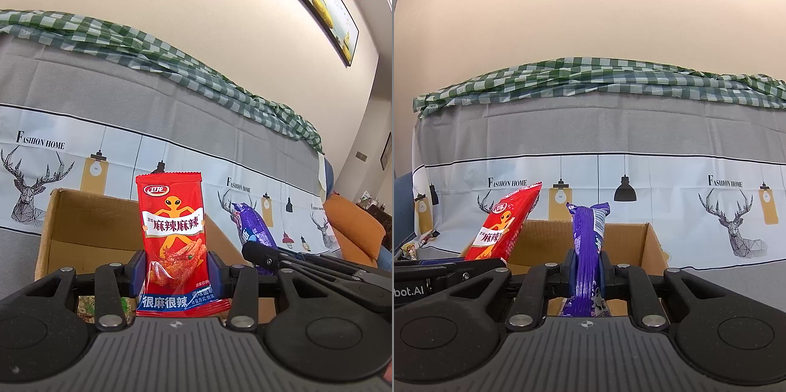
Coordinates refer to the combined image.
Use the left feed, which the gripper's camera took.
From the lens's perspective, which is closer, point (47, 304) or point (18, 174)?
point (47, 304)

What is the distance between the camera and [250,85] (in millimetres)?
876

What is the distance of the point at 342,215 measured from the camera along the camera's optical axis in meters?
1.12

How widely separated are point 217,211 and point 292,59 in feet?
2.94

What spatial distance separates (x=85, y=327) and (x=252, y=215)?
0.639ft

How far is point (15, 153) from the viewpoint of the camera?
0.38m

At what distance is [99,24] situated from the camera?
1.567ft

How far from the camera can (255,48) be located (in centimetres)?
80.1

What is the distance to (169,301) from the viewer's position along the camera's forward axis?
134 millimetres

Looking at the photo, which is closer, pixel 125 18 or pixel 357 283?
pixel 357 283

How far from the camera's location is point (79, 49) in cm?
39.9

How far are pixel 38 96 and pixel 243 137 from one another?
2.120ft

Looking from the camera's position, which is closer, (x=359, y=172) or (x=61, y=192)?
(x=61, y=192)

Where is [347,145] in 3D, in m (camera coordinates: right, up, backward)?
(1.311, 0.436, -1.584)

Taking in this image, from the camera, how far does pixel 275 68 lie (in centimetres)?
89.4

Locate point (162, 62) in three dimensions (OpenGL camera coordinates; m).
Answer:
(-0.085, 0.362, -0.529)

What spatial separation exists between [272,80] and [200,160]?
24.19 inches
